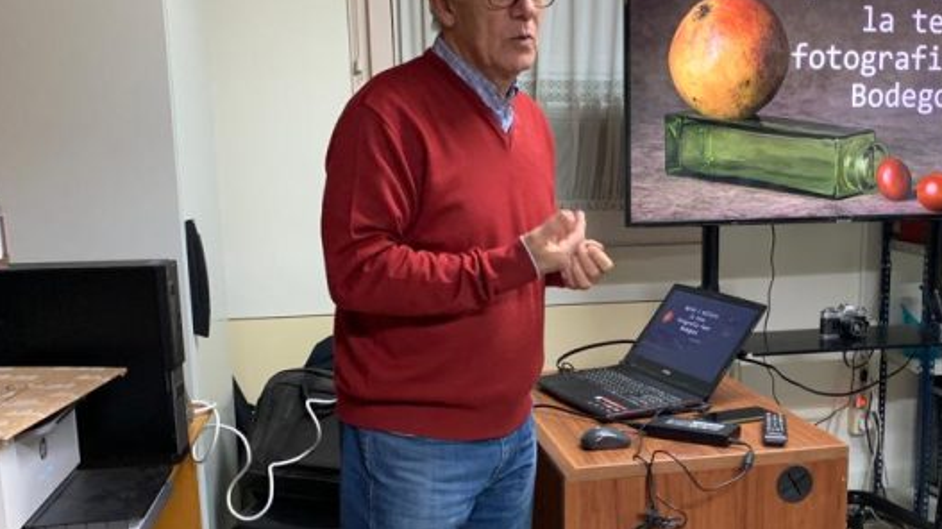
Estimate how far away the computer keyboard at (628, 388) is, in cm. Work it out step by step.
Edges: (587, 375), (669, 398)
Actual size ≈ 18.5 cm
Apparent size = √((669 - 587)² + (398 - 375)²) = 85 px
Focal length ≈ 1010 px
Distance from the camera = focal length · actual size / apparent size = 1010 · 18.5 / 85 = 219.8 cm
